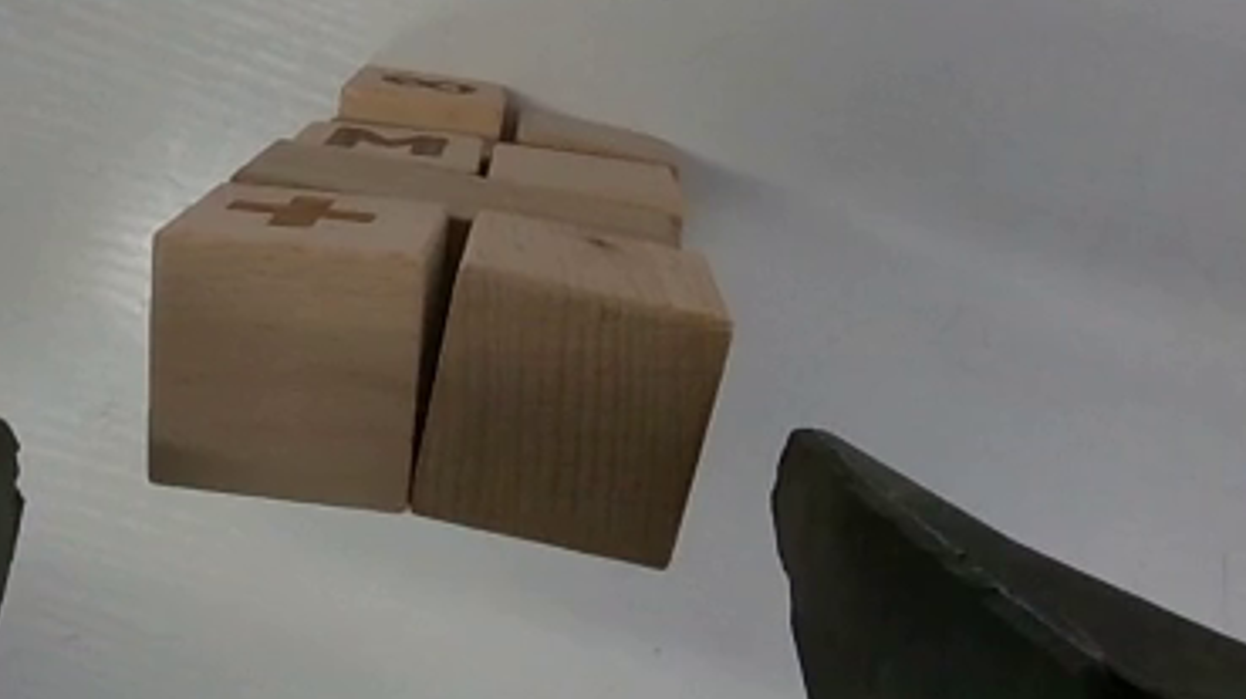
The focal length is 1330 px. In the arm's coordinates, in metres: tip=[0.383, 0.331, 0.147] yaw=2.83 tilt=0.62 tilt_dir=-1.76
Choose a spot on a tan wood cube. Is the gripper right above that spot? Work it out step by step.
Tan wood cube: pixel (386, 96)
Going straight down, the gripper lands at: (391, 458)
Error right in the picture ≈ -0.014 m
Error up in the picture ≈ 0.029 m
Picture right, in the arm's axes = (cos(yaw), sin(yaw)) = (cos(2.83), sin(2.83)) = (-0.952, 0.307)
Picture up, in the arm's axes = (-sin(yaw), cos(yaw)) = (-0.307, -0.952)
Move = error right × picture right + error up × picture up = -0.014 × (-0.952, 0.307) + 0.029 × (-0.307, -0.952) = (0.004, -0.032) m
New position = tip + move = (0.383, 0.331) + (0.004, -0.032) = (0.387, 0.299) m
Distance to move = √(0.004² + (-0.032)²) = 0.032 m
Lined up (within 0.02 m)? 0.032 ≥ 0.02, so no
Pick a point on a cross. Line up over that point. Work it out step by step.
Cross: pixel (302, 214)
Going straight down, the gripper lands at: (391, 458)
Error right in the picture ≈ -0.011 m
Error up in the picture ≈ 0.026 m
Picture right, in the arm's axes = (cos(yaw), sin(yaw)) = (cos(2.83), sin(2.83)) = (-0.952, 0.307)
Picture up, in the arm's axes = (-sin(yaw), cos(yaw)) = (-0.307, -0.952)
Move = error right × picture right + error up × picture up = -0.011 × (-0.952, 0.307) + 0.026 × (-0.307, -0.952) = (0.002, -0.028) m
New position = tip + move = (0.383, 0.331) + (0.002, -0.028) = (0.385, 0.303) m
Distance to move = √(0.002² + (-0.028)²) = 0.028 m
Lined up to begin with (within 0.02 m)? 0.028 ≥ 0.02, so no
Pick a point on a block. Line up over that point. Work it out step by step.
Block: pixel (582, 366)
Going straight down, the gripper lands at: (391, 458)
Error right in the picture ≈ 0.021 m
Error up in the picture ≈ 0.012 m
Picture right, in the arm's axes = (cos(yaw), sin(yaw)) = (cos(2.83), sin(2.83)) = (-0.952, 0.307)
Picture up, in the arm's axes = (-sin(yaw), cos(yaw)) = (-0.307, -0.952)
Move = error right × picture right + error up × picture up = 0.021 × (-0.952, 0.307) + 0.012 × (-0.307, -0.952) = (-0.024, -0.005) m
New position = tip + move = (0.383, 0.331) + (-0.024, -0.005) = (0.359, 0.326) m
Distance to move = √((-0.024)² + (-0.005)²) = 0.025 m
Lined up to begin with (within 0.02 m)? 0.025 ≥ 0.02, so no
